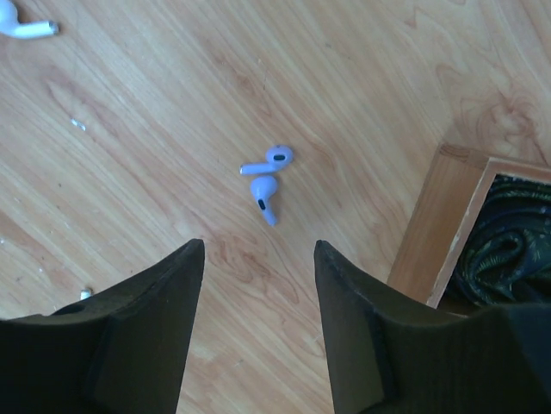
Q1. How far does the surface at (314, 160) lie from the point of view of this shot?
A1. The estimated depth of the surface at (314, 160) from the camera is 0.204 m.

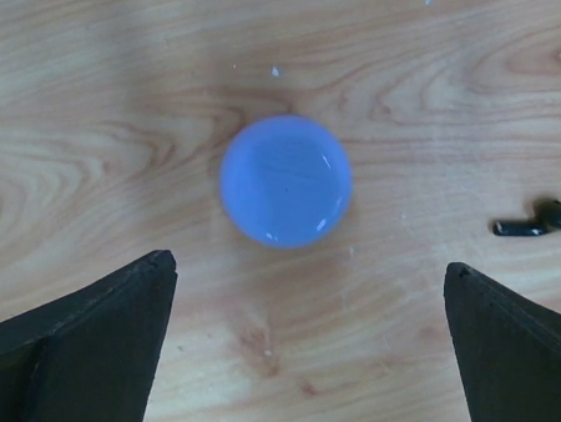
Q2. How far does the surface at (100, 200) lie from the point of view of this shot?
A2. The estimated depth of the surface at (100, 200) from the camera is 0.196 m.

